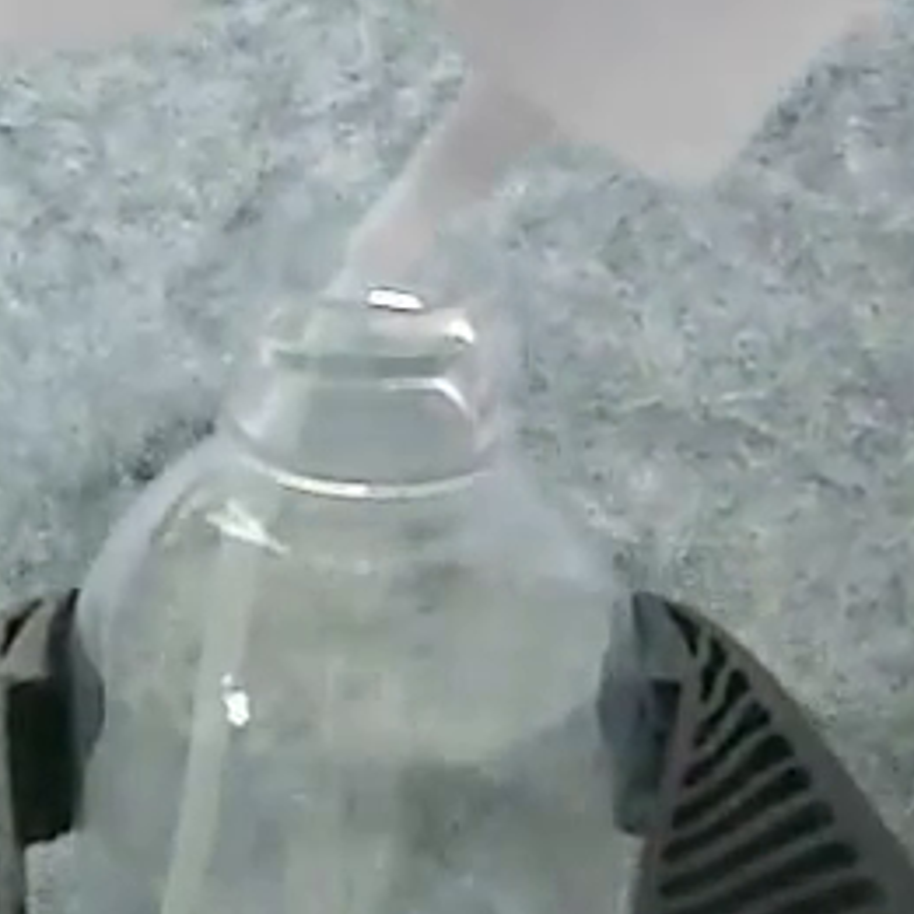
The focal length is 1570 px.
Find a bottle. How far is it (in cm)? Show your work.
Pixel: (344, 716)
Endpoints: (92, 745), (607, 745)
Apparent size = 607 - 92 = 515 px
Physical size ~ 3.9 cm
Distance = focal length * physical size / apparent size = 1570 * 3.9 / 515 = 11.9 cm
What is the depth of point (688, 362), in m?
0.25
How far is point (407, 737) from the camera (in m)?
0.12
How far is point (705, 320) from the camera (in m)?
0.25
